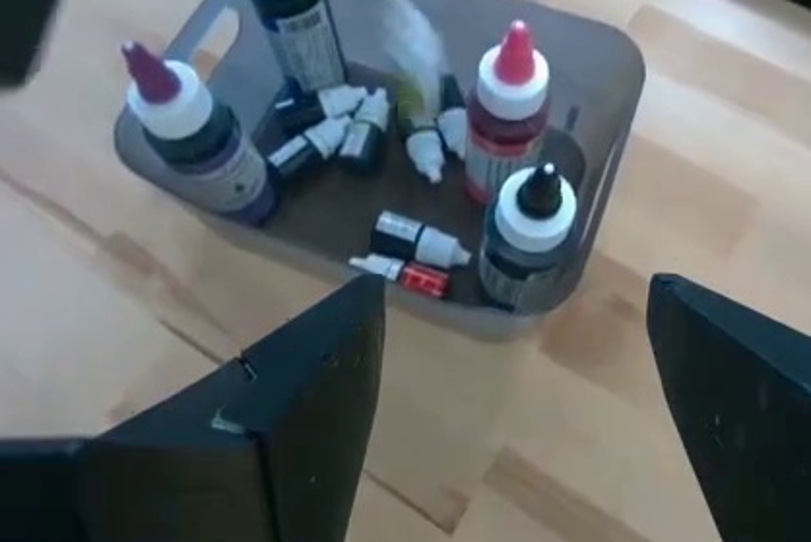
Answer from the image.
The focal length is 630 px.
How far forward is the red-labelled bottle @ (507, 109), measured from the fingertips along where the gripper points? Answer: Roughly 148 mm
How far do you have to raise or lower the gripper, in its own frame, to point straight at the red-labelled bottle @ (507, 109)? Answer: 3 mm up
